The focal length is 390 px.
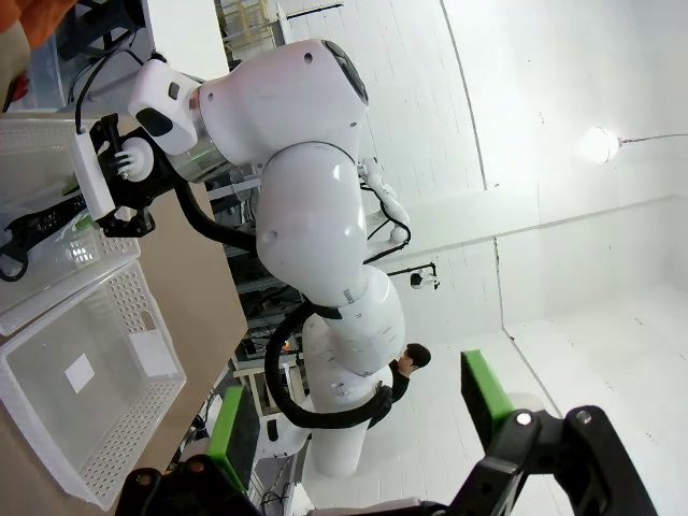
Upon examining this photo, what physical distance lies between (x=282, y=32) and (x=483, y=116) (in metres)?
2.064

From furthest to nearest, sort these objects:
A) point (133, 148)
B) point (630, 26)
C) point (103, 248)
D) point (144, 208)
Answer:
point (630, 26), point (103, 248), point (144, 208), point (133, 148)

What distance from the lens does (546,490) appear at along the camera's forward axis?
1851 mm

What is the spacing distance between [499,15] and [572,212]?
221.5cm

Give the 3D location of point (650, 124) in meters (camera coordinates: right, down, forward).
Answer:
(3.490, -1.593, 3.255)

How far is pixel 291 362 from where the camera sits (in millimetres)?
2759

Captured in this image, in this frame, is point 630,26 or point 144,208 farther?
point 630,26

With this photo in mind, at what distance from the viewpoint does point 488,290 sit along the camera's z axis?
161.24 inches

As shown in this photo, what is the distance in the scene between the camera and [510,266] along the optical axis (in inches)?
157.05

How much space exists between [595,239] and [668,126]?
68.33 inches

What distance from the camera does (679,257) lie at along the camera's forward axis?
3.608 metres

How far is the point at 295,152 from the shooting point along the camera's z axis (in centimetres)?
32.3

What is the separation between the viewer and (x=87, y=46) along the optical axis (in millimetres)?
1314

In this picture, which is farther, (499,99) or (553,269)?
(553,269)

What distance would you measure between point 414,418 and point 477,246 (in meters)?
1.882

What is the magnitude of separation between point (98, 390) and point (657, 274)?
5.440 m

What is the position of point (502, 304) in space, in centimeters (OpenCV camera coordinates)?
(177.2, 46.0, 413.5)

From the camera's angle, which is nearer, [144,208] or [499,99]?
[144,208]

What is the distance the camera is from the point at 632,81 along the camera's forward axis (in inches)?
123.28

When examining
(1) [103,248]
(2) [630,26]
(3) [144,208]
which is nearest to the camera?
(3) [144,208]

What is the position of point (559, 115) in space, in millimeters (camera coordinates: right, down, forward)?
(2216, -1531, 3409)

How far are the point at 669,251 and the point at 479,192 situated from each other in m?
2.754

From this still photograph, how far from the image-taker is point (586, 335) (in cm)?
356.0
